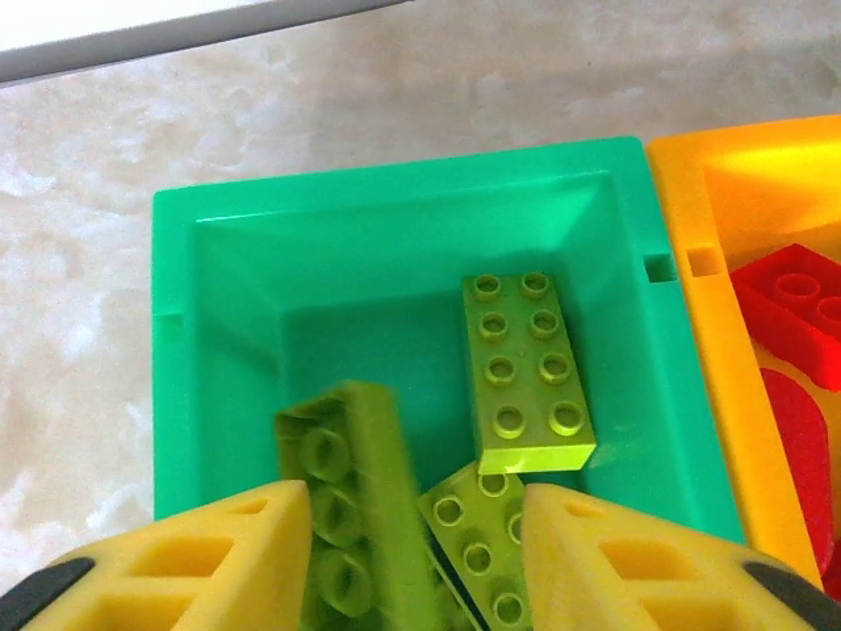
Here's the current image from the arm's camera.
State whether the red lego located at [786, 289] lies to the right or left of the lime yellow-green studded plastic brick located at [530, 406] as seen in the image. right
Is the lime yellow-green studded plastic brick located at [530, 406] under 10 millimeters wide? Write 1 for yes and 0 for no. 0
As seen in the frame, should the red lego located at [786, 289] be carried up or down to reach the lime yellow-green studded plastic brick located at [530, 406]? down
